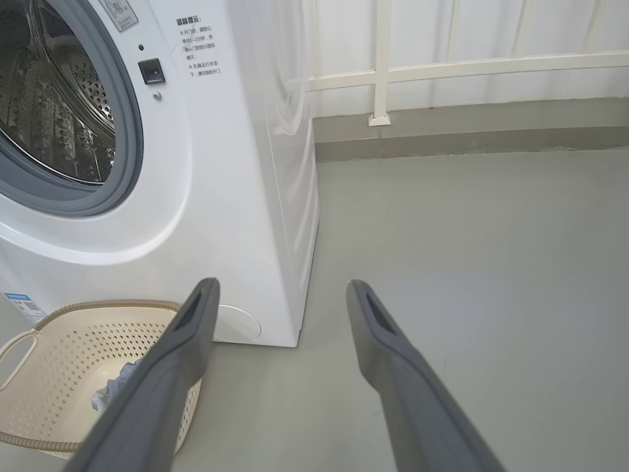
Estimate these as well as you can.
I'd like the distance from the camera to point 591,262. Approximately 660 millimetres.
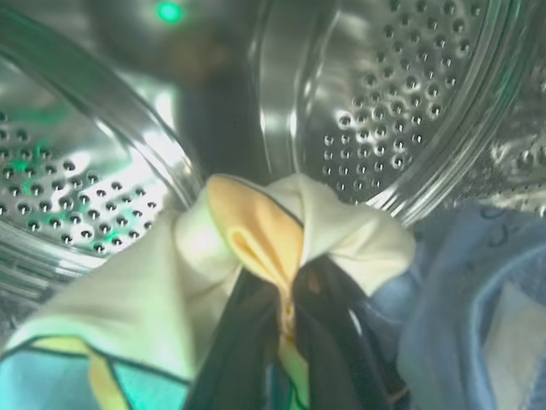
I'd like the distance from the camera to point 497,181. Approximately 290 millimetres.
